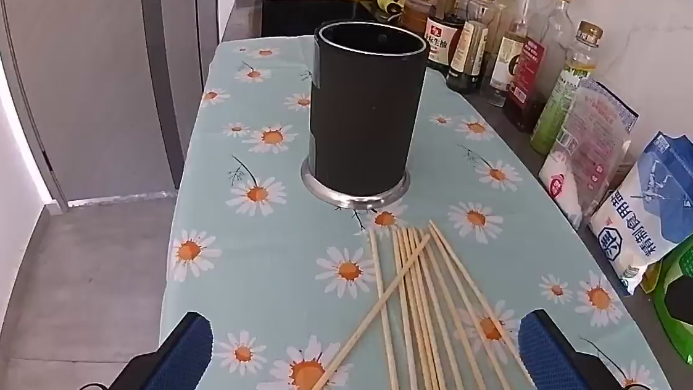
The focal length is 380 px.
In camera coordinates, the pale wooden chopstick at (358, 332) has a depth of 28.6 centimeters.
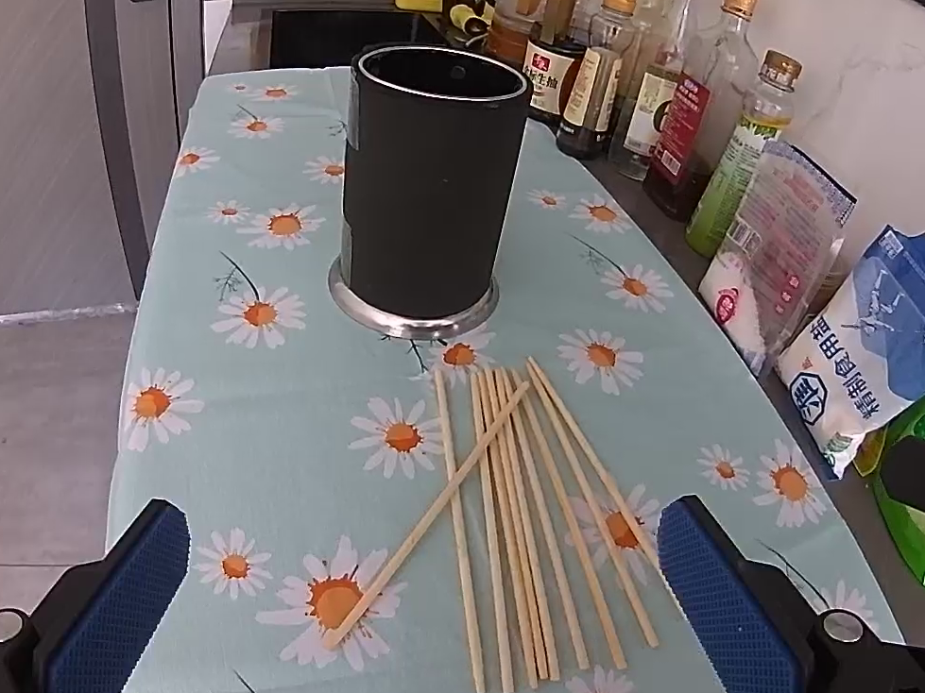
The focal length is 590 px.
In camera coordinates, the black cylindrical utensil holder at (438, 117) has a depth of 28.7 centimeters.
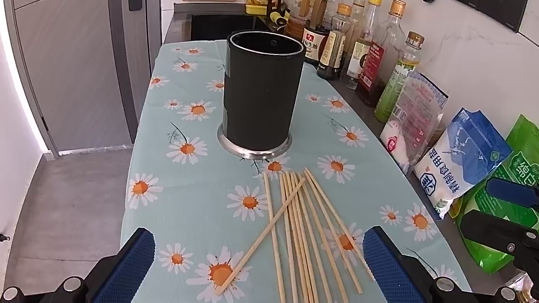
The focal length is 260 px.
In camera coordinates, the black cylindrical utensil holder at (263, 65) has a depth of 29.7 centimeters.
